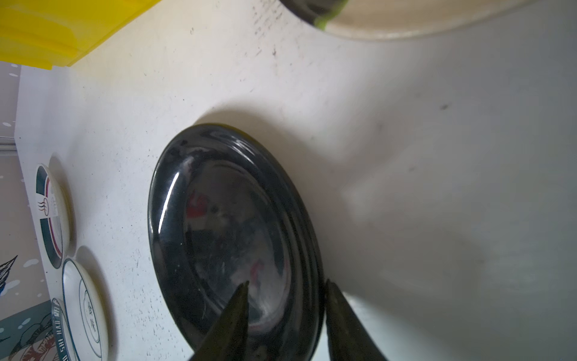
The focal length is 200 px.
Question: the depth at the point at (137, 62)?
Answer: Depth: 18.2 cm.

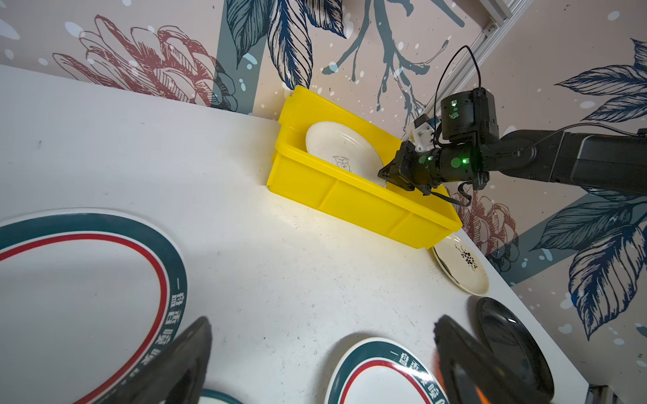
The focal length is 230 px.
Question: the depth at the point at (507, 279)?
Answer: Depth: 61.5 cm.

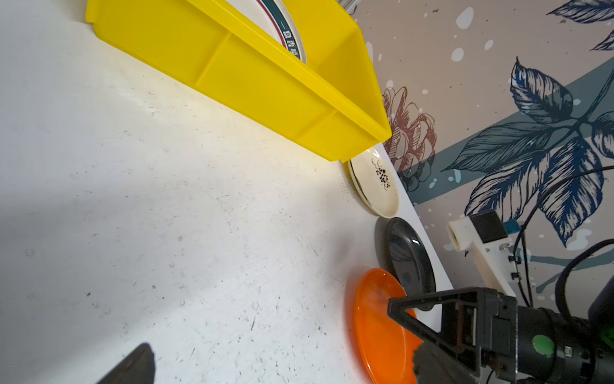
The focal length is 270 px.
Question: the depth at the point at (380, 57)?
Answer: Depth: 68.5 cm.

